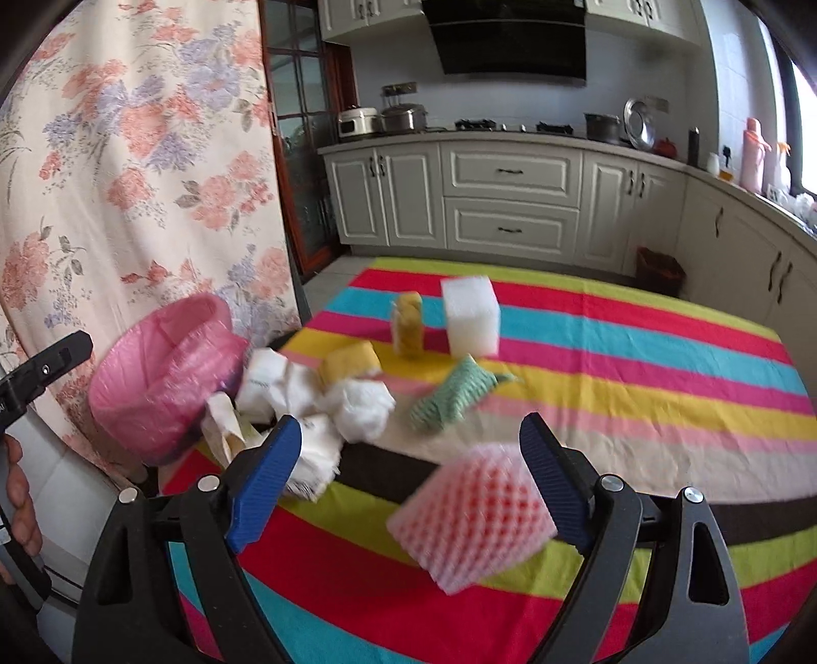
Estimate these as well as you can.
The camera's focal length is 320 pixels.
Operator: Guess the length of the white foam cube. In cm, please. Number only.
Robot: 8.5
Operator: check: width of the white foam cube < 2 centimeters?
Robot: nope
Operator: Judging from the image, how far is the plastic bag at pixel [148, 390] from the striped cloth at pixel [673, 395]? In cm, please. Number only.
Robot: 54.3
Operator: Tell me the distance from the camera to the striped cloth at pixel [673, 395]. In cm, please. Number only.
Robot: 24.7
